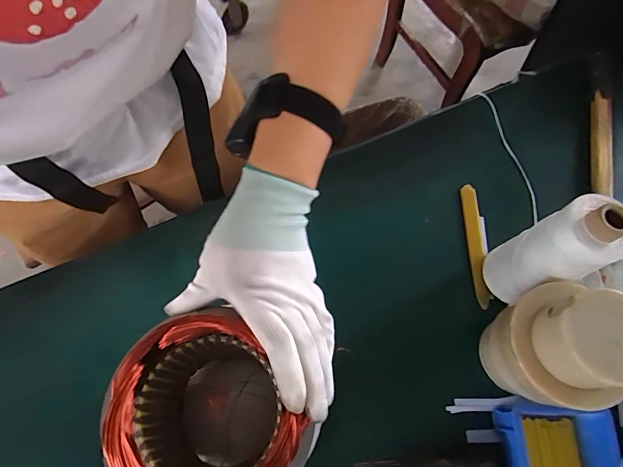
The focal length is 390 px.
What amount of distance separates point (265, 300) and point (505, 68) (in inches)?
58.35

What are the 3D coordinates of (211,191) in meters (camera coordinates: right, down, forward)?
(-0.136, -0.056, 0.531)

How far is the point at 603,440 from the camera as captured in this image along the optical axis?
380 millimetres

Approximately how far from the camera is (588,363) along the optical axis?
0.308m

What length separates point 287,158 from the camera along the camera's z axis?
0.992 ft

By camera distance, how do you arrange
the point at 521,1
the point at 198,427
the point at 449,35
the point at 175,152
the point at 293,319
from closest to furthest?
1. the point at 293,319
2. the point at 198,427
3. the point at 175,152
4. the point at 521,1
5. the point at 449,35

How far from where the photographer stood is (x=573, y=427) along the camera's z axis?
1.356 ft

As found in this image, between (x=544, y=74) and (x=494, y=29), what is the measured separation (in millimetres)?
532

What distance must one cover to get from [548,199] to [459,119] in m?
0.166

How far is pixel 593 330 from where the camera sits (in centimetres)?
32.2

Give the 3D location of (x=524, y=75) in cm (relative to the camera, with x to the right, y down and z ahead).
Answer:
(33.4, -24.8, 63.6)

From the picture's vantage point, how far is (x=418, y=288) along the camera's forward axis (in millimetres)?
498

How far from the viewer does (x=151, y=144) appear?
411 mm

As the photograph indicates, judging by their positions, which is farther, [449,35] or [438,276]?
[449,35]

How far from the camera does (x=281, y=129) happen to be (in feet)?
0.997

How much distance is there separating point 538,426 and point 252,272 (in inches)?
14.38

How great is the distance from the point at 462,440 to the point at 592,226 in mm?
258

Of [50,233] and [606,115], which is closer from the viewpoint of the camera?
[50,233]

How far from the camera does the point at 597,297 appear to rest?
33.4cm

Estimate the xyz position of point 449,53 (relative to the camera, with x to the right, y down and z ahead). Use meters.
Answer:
(0.579, -0.750, 1.694)

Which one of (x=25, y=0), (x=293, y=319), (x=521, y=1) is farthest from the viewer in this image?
(x=521, y=1)

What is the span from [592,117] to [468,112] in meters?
0.181
